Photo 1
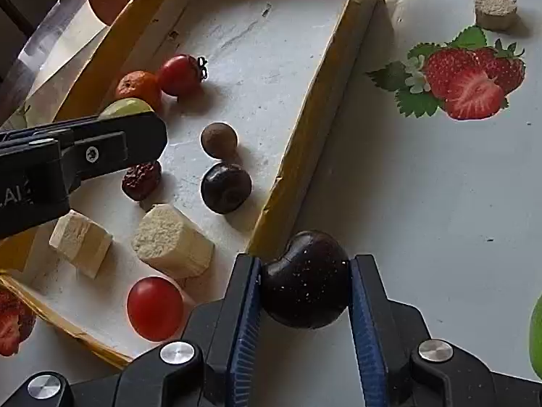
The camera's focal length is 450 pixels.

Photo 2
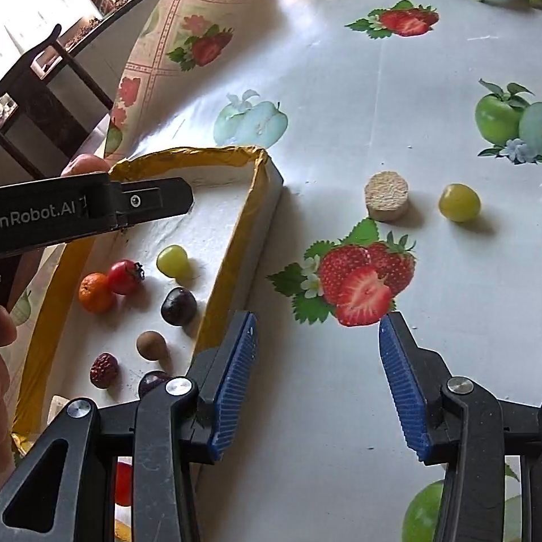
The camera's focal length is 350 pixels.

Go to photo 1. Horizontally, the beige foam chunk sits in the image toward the left.
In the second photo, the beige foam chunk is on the right.
